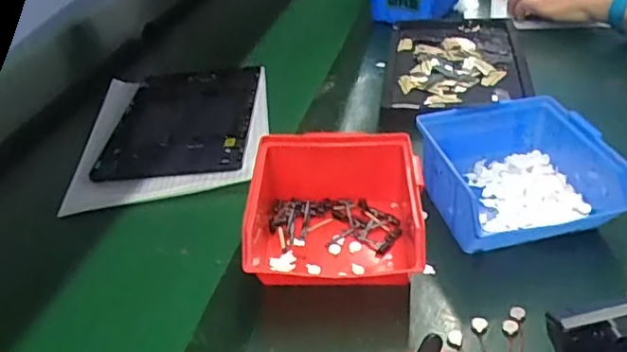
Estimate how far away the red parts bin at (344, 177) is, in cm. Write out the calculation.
Edge pixels: (241, 227), (426, 226)
Physical span ≈ 14.1 cm
Apparent span = sqrt((426 - 241)^2 + (227 - 226)^2) = 185 px
Focal length ≈ 590 px
Distance from the camera = focal length * physical span / apparent span = 590 * 14.1 / 185 = 45.0 cm
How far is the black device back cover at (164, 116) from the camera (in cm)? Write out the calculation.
Edge pixels: (90, 178), (259, 67)
Physical span ≈ 23.5 cm
Apparent span = sqrt((259 - 90)^2 + (178 - 67)^2) = 202 px
Distance from the camera = focal length * physical span / apparent span = 590 * 23.5 / 202 = 68.6 cm
